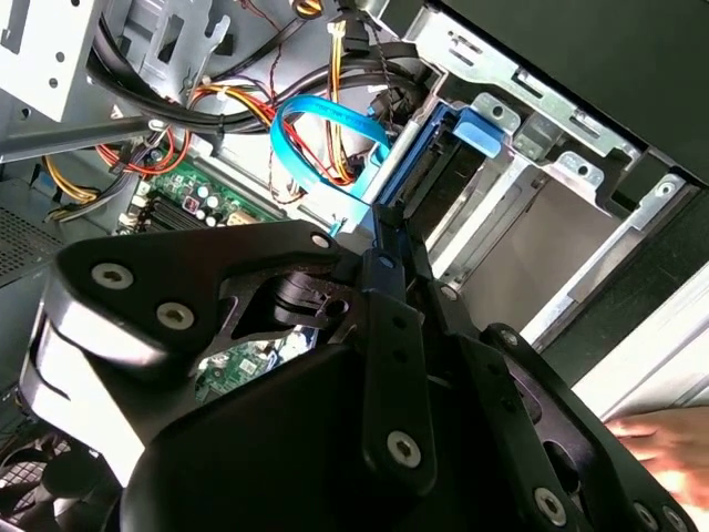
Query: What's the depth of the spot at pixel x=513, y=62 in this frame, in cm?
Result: 13.2
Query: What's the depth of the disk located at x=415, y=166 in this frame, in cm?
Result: 16.6
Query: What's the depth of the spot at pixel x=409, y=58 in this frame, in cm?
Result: 25.8
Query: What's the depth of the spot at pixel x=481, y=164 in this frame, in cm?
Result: 16.1
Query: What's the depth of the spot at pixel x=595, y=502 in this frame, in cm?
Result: 8.5
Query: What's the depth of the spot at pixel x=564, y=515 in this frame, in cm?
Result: 6.6
